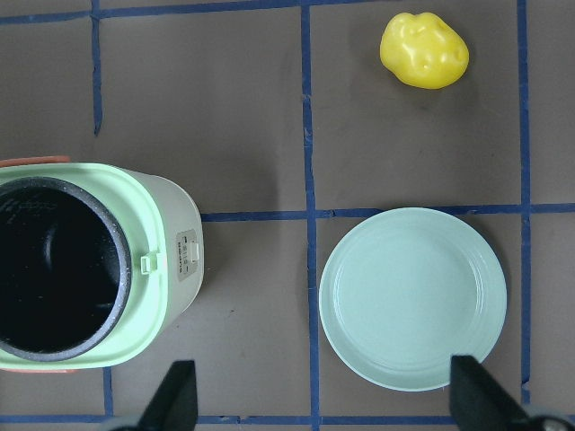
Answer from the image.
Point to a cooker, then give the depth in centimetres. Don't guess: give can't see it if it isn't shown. (170, 250), 33.7 cm
